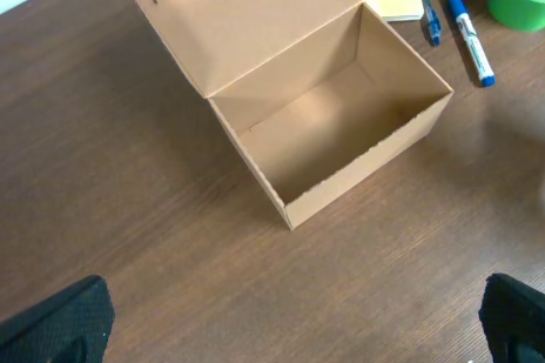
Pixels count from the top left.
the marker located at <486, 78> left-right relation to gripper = right
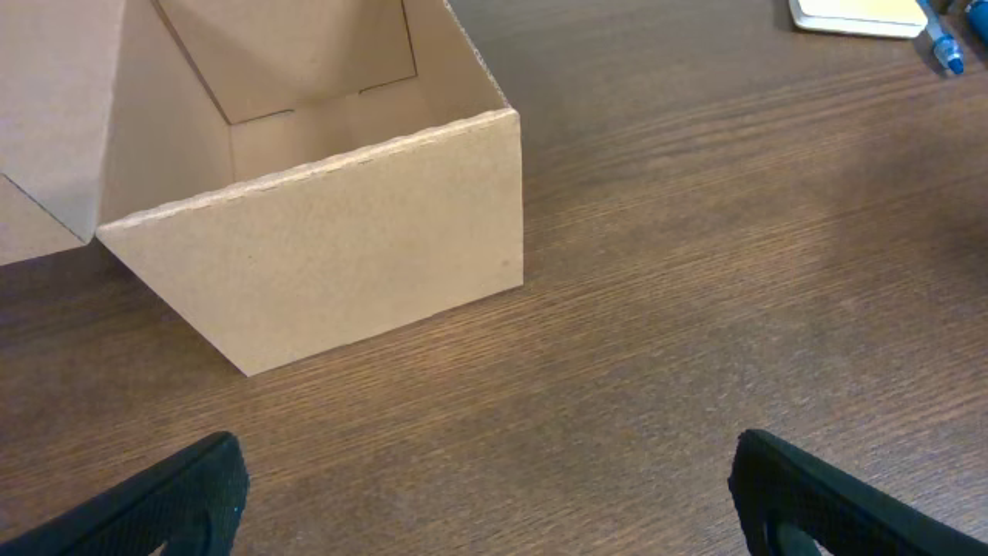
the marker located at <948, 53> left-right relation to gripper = right
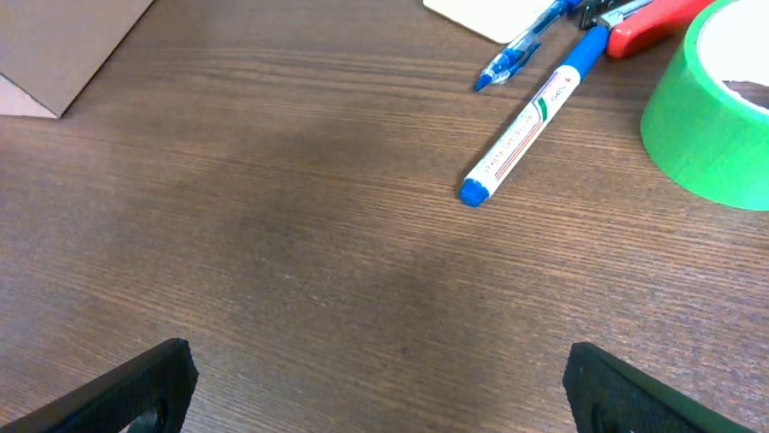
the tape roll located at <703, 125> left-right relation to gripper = right
